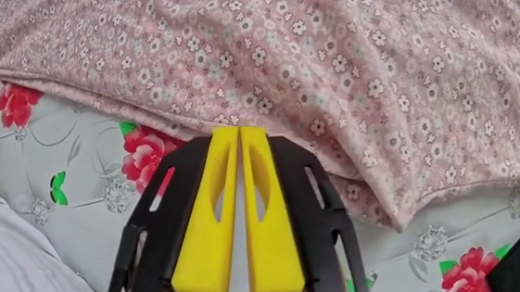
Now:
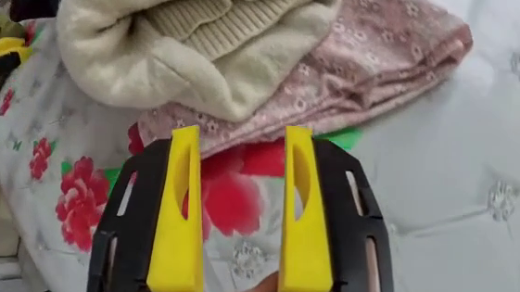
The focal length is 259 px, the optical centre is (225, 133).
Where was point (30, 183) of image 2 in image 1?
out of view
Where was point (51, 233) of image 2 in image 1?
out of view
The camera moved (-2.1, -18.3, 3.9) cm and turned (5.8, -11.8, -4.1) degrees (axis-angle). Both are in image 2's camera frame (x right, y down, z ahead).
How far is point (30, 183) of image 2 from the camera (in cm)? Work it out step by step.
Match in image 1: out of view, so can't triangulate
Depth ≈ 47.9 cm
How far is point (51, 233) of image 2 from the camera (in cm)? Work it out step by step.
Match in image 1: out of view, so can't triangulate
Depth ≈ 40.6 cm
